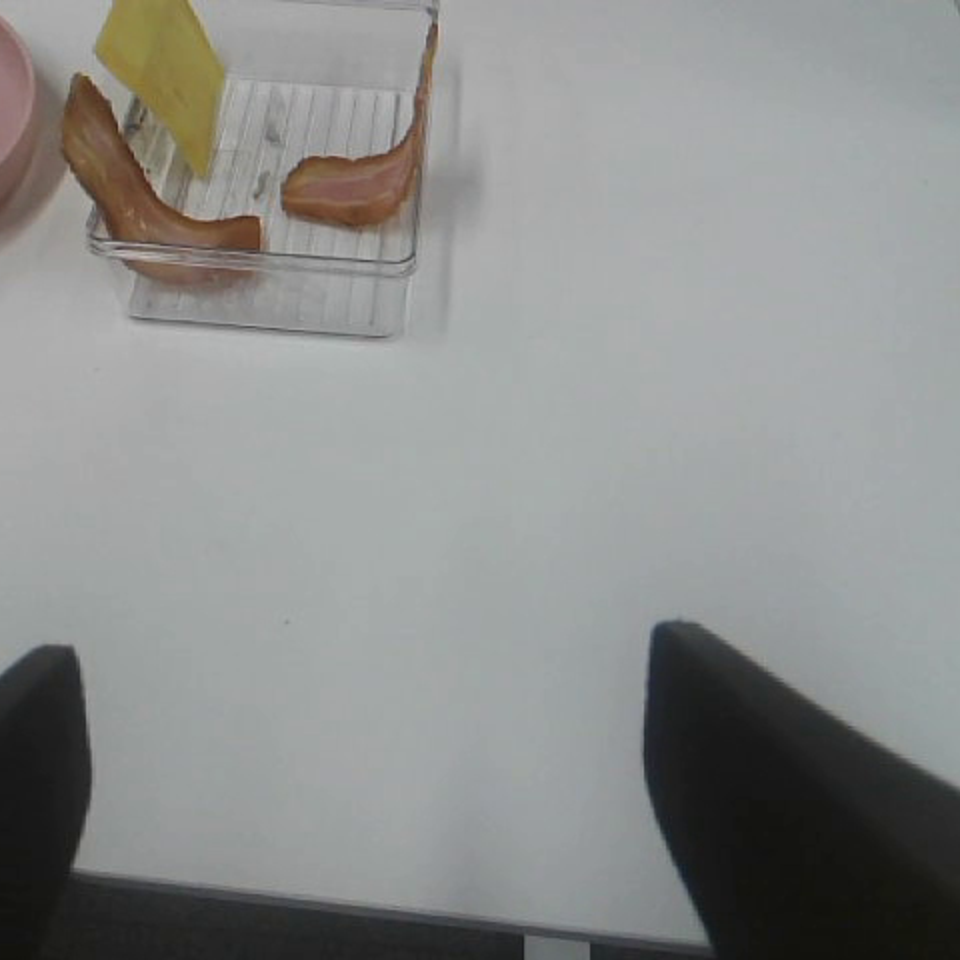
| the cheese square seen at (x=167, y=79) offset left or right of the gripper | 0.08 m to the left |
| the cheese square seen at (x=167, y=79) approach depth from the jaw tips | 0.38 m |
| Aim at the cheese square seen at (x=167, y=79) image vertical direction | up |
